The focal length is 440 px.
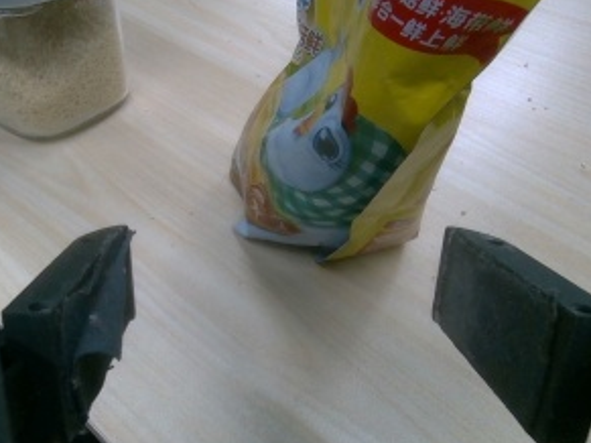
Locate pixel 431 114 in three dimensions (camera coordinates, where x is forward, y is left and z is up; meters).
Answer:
(0.099, -0.029, 0.023)

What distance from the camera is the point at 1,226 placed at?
0.591ft

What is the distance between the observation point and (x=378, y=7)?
89 mm

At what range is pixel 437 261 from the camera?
0.201 metres

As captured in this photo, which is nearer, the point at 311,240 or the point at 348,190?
the point at 348,190

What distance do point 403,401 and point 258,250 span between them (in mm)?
80

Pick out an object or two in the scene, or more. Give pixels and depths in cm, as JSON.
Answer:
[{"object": "pouch", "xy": [352, 131], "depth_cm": 11.0}]

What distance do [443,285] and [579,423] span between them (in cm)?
3.8

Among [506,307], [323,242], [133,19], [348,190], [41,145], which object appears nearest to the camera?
[506,307]

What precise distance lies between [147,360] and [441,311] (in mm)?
101

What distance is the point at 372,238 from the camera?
172 millimetres

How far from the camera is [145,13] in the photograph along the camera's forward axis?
1.070ft

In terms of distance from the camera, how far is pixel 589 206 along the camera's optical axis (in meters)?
0.240

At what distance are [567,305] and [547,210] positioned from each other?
0.595 feet

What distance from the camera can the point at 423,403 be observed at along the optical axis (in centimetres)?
15.8

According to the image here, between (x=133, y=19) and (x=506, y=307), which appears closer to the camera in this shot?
(x=506, y=307)

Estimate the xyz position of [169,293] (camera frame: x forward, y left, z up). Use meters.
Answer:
(0.171, 0.050, -0.029)

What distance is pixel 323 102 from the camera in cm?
12.5
